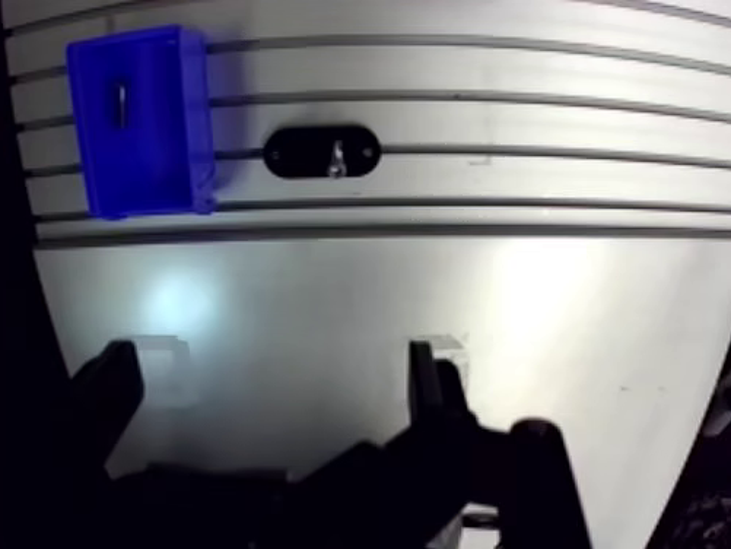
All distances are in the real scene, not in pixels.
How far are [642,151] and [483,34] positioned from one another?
19.4cm

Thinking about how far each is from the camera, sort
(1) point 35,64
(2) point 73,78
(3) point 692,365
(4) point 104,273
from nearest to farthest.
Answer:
(2) point 73,78 → (1) point 35,64 → (4) point 104,273 → (3) point 692,365

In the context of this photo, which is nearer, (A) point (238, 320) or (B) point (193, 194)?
(B) point (193, 194)

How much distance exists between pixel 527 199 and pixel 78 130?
0.410m

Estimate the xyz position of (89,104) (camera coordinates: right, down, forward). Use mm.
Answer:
(-232, -144, 414)

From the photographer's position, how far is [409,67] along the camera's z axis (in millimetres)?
464

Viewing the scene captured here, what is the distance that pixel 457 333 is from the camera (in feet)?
1.855

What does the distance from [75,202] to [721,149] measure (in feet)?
2.193

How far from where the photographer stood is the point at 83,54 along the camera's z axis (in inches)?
15.26

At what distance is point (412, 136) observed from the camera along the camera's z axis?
1.611 feet

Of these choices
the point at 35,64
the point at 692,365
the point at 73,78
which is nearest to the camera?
the point at 73,78

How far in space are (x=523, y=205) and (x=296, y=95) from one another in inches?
9.24

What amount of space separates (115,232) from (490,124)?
1.248 feet

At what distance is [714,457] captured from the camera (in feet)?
6.465

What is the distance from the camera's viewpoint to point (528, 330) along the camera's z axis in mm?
567

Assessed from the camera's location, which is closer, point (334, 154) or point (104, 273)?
point (334, 154)

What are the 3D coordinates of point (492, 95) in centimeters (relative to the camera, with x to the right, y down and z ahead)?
(11.4, -16.1, 47.7)

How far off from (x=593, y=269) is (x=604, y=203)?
0.068 metres

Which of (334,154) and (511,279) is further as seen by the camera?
(511,279)

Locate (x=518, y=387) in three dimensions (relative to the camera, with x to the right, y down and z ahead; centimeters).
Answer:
(17.1, 12.5, 59.9)

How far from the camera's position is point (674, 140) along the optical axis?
485mm

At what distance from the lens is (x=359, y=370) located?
1.925ft

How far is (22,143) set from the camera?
1.585 feet
